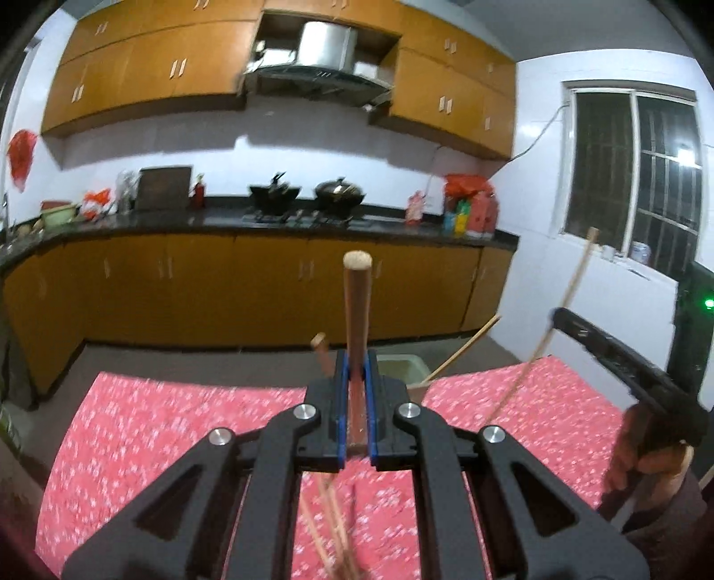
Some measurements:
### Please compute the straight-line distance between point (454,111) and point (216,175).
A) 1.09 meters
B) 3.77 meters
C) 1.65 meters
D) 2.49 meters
C

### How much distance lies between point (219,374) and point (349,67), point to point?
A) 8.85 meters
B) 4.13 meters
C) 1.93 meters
C

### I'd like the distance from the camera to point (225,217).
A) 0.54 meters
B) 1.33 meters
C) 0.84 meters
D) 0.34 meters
B

